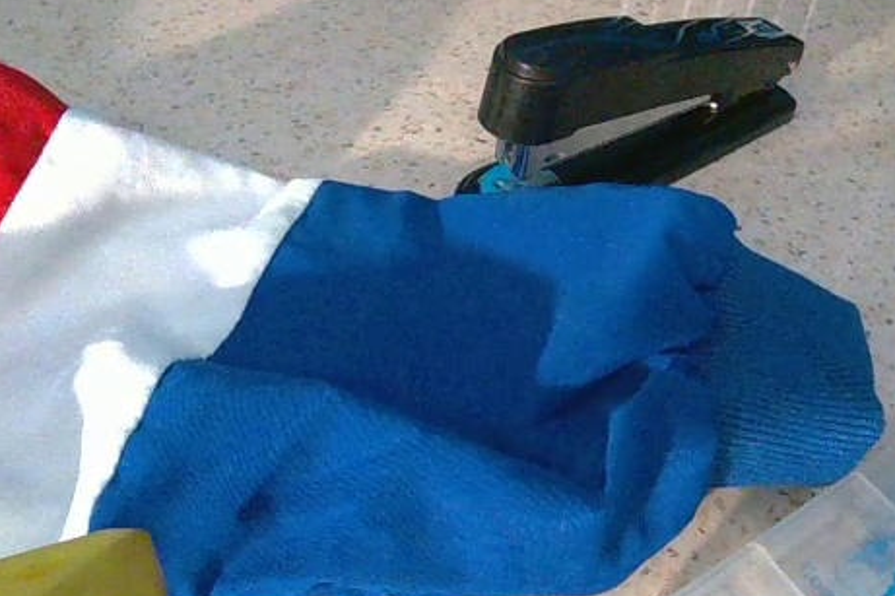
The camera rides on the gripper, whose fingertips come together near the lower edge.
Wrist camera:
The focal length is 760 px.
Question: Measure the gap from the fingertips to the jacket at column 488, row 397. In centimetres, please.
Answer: roughly 8.8 cm

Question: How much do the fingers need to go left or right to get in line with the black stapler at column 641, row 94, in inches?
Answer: Roughly 1.4 in to the right for the black stapler at column 641, row 94.

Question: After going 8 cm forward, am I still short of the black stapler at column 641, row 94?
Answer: Yes

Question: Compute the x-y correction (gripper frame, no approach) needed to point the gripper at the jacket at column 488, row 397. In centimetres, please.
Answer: To center the jacket at column 488, row 397 on the tool axis, the gripper moves 1.1 cm to the left and 3.0 cm down.

